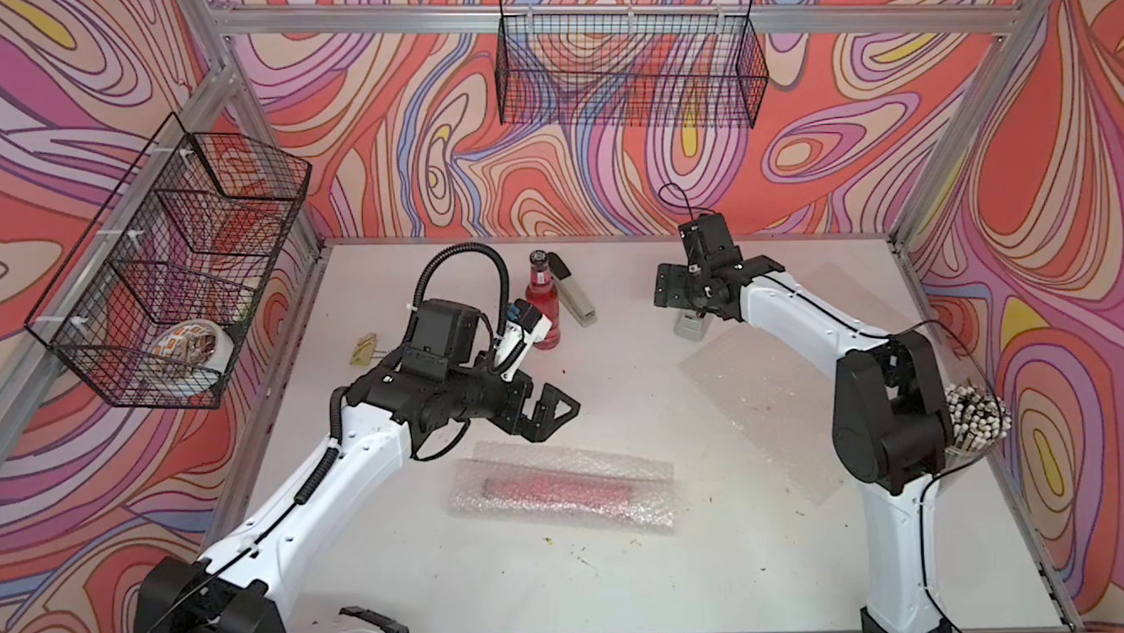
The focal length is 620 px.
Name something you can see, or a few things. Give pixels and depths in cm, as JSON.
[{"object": "patterned bowl in basket", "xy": [192, 354], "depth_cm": 73.2}]
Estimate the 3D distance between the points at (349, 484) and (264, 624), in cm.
11.7
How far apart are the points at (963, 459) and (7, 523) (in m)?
1.082
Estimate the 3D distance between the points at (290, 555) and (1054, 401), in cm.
97.5
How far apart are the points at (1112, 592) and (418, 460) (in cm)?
87.8
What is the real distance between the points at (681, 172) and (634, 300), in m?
0.260
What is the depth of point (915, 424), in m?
0.578
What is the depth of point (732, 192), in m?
1.187
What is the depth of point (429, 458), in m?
0.674
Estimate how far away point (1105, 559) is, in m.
0.787
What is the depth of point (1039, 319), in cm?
88.9
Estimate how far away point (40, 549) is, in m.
0.640
